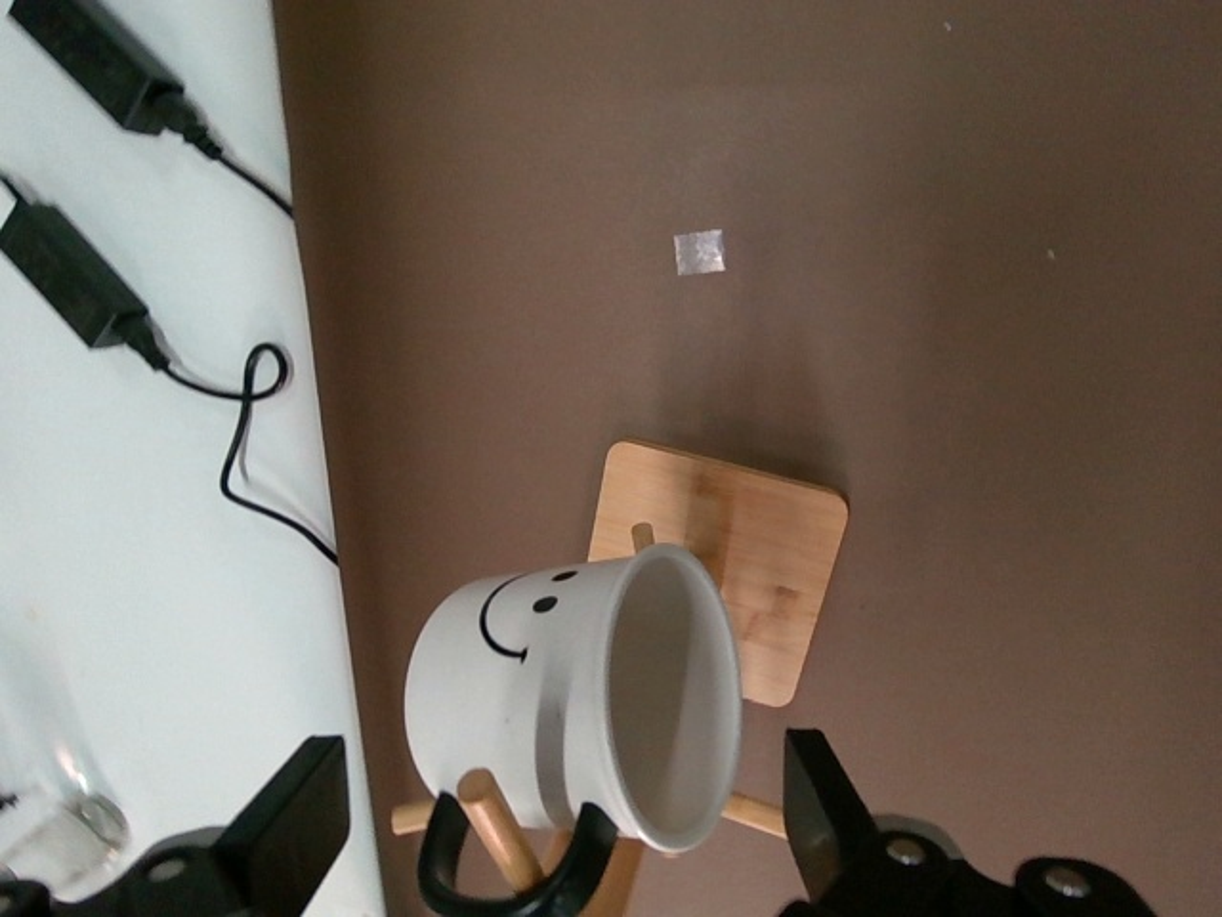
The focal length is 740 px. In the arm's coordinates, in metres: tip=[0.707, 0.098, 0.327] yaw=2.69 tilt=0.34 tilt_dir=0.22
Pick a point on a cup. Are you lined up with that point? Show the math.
Cup: pixel (554, 700)
Where the gripper would land: (620, 651)
Gap right in the image ≈ -0.017 m
Gap up in the image ≈ -0.014 m
Image right, in the arm's axes = (cos(yaw), sin(yaw)) = (cos(2.69), sin(2.69)) = (-0.900, 0.436)
Image up, in the arm's axes = (-sin(yaw), cos(yaw)) = (-0.436, -0.900)
Move = gap right × image right + gap up × image up = -0.017 × (-0.900, 0.436) + (-0.014) × (-0.436, -0.900) = (0.021, 0.005) m
Target = tip + move = (0.707, 0.098) + (0.021, 0.005) = (0.728, 0.103) m
Length of the move = √(0.021² + 0.005²) = 0.022 m
Lined up (within 0.02 m)? 0.022 ≥ 0.02, so no
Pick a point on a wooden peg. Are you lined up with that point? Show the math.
Wooden peg: pixel (489, 828)
Where the gripper would land: (620, 651)
Gap right in the image ≈ -0.024 m
Gap up in the image ≈ -0.031 m
Image right, in the arm's axes = (cos(yaw), sin(yaw)) = (cos(2.69), sin(2.69)) = (-0.900, 0.436)
Image up, in the arm's axes = (-sin(yaw), cos(yaw)) = (-0.436, -0.900)
Move = gap right × image right + gap up × image up = -0.024 × (-0.900, 0.436) + (-0.031) × (-0.436, -0.900) = (0.035, 0.017) m
Target = tip + move = (0.707, 0.098) + (0.035, 0.017) = (0.742, 0.115) m
Length of the move = √(0.035² + 0.017²) = 0.039 m
Lined up (within 0.02 m)? 0.039 ≥ 0.02, so no
